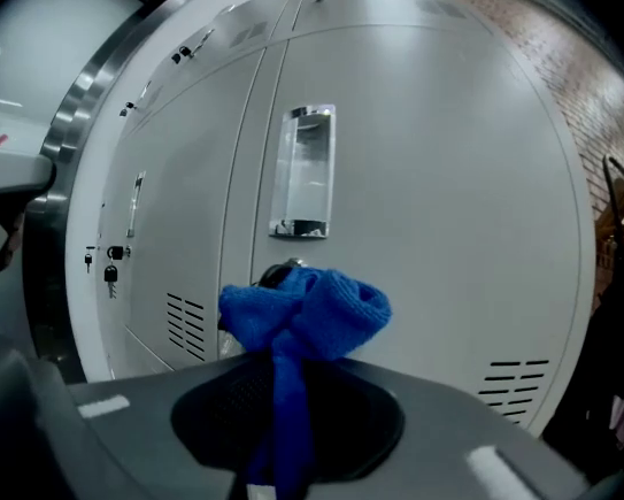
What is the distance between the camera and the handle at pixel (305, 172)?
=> Somewhere near 4.5 inches.
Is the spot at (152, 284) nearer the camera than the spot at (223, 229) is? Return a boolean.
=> False
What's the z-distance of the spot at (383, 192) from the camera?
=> The camera is 4.0 inches from the spot at (383, 192).
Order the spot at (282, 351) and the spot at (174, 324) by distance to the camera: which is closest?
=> That's the spot at (282, 351).
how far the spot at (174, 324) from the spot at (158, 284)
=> Somewhere around 2.2 inches.
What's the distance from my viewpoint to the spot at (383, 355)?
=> I'd say 3.6 inches.
